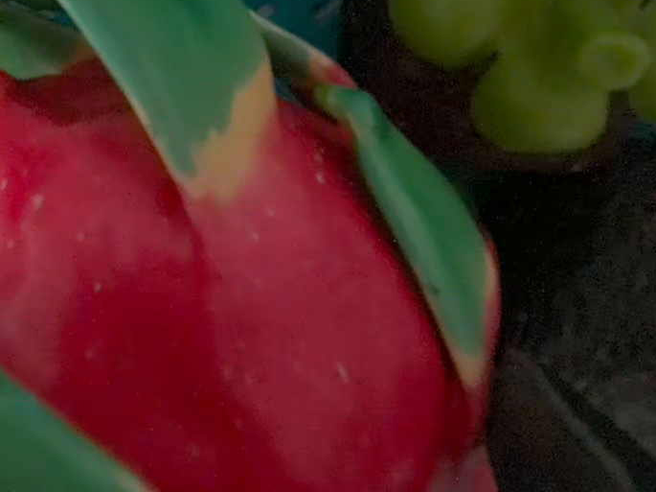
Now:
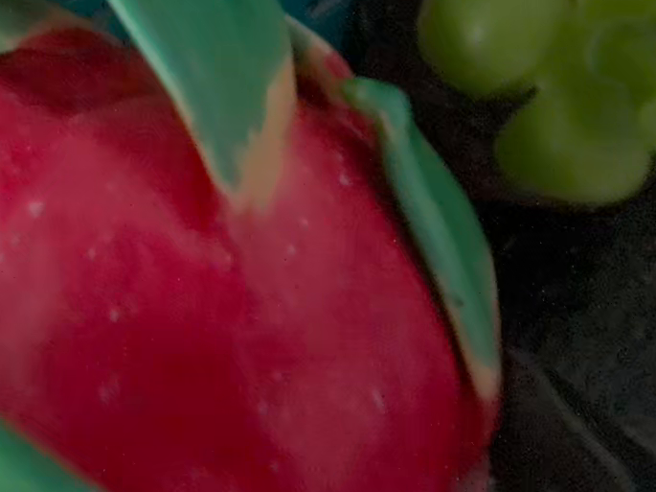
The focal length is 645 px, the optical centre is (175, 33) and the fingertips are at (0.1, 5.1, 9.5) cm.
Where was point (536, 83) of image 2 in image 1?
[498, 48]
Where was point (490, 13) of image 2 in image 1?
out of view
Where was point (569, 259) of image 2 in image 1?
[571, 219]
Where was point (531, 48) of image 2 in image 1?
[489, 16]
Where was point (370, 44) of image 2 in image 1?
[356, 37]
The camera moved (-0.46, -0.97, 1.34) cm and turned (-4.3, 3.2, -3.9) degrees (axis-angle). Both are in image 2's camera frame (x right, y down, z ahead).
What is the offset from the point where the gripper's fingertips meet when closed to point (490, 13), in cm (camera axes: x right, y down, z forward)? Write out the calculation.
In image 1: out of view, so can't triangulate
Estimated depth ≈ 9.0 cm
Right of the camera = (x - centre x) * depth / focal length = (490 - 175) * 9.0 / 645 = 4.4 cm
Down from the camera = (y - centre y) * depth / focal length = (13 - 33) * 9.0 / 645 = -0.3 cm
Offset = (right, down, depth) - fingertips = (4.4, -0.3, 9.0) - (0.1, 5.1, 9.5) = (4.3, -5.4, -0.5) cm
Between the fingers? no
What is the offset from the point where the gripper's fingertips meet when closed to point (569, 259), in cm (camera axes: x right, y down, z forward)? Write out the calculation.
In image 1: (571, 219)
Lens distortion: small
With the camera's turn undone = (571, 219) rotated by (4.3, -3.2, 3.9) degrees = (505, 187)
Parallax in y = 187 - 259 = -72 px
Pixels from centre = 187 - 33 = 154 px
Depth = (focal length * move down - pixels from centre * move ahead) / parallax = (645 * (-0.97) - 154 * 1.34) / (-72) = (-625.65 - 206.36) / (-72) = -832.01 / (-72) = 11.6 cm
Right of the camera ≈ 7.1 cm
Down from the camera ≈ 3.8 cm
Offset = (right, down, depth) - fingertips = (7.1, 3.8, 11.6) - (0.1, 5.1, 9.5) = (7.0, -1.3, 2.1) cm
Between the fingers? no
